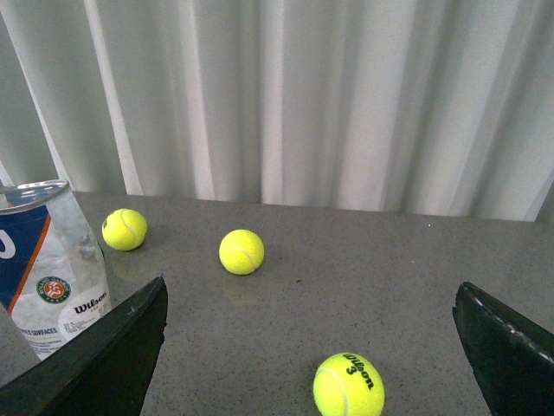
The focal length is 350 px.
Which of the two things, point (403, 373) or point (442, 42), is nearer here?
point (403, 373)

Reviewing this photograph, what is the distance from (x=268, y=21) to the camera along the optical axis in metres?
0.550

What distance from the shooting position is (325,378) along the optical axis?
0.314 meters

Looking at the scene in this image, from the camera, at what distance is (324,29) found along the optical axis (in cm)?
56.1

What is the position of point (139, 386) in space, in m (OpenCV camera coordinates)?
(-0.034, 0.043, 0.085)

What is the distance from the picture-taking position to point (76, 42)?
60.9cm

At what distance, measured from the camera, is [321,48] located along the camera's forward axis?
1.888ft

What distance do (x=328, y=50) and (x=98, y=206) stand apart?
0.537 metres

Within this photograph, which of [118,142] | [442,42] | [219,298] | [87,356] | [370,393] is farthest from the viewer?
[118,142]

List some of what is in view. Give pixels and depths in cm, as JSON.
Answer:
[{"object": "tennis ball", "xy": [349, 385], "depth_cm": 30.0}, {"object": "can", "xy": [49, 265], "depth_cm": 28.8}]

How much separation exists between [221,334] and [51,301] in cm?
19.7

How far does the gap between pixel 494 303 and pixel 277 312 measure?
39.7 centimetres

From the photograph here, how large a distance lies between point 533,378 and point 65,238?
0.317 m

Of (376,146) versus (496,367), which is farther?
(376,146)

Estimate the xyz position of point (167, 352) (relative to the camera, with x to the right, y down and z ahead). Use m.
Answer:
(-0.130, 0.166, 0.407)

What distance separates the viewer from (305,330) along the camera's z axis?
0.438m

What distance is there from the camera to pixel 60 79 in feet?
2.066

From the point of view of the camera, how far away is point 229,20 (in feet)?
1.847
